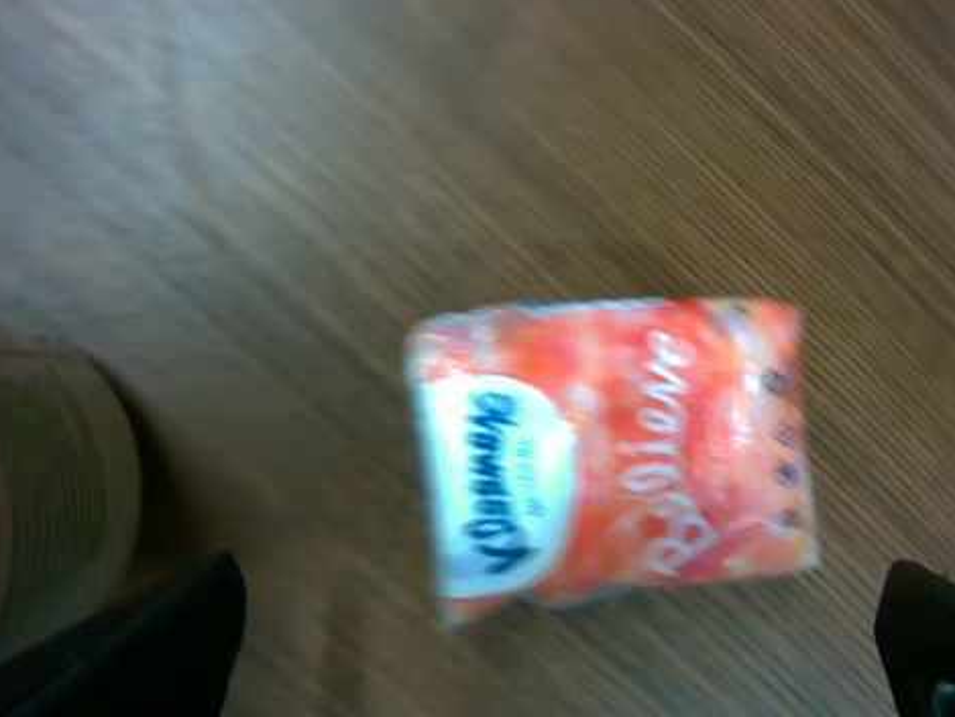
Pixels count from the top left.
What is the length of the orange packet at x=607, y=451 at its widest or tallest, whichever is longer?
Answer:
7.2 cm
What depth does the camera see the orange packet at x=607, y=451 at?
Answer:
11.4 cm
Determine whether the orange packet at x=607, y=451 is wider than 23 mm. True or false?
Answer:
true
